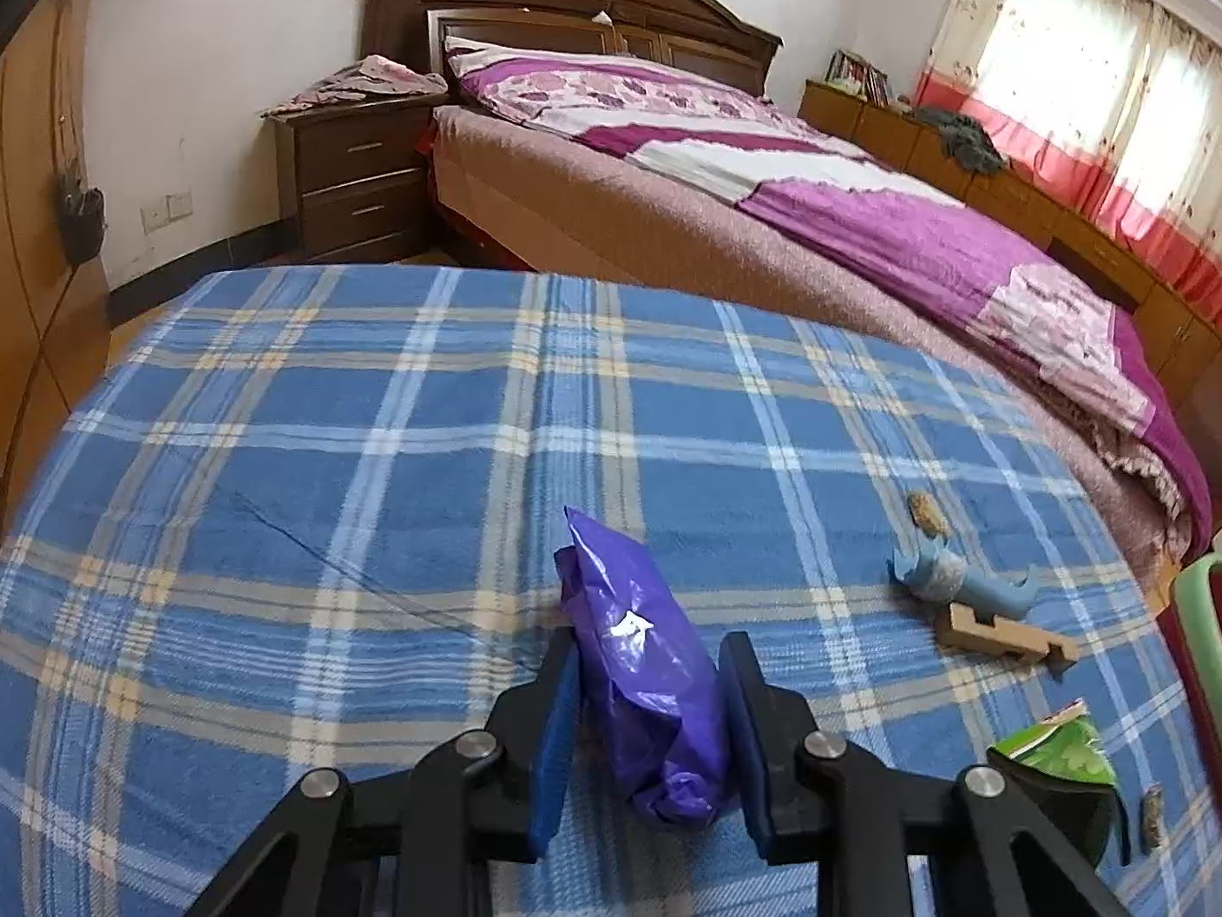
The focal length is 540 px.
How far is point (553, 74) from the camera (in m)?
1.187
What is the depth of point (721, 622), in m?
0.154
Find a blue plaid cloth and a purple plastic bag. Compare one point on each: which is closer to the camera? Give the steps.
Blue plaid cloth: pixel (281, 554), depth ≈ 13.0 cm
Purple plastic bag: pixel (653, 691), depth ≈ 10.0 cm
Comparison: 10.0 < 13.0
Answer: purple plastic bag
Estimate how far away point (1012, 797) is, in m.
0.059
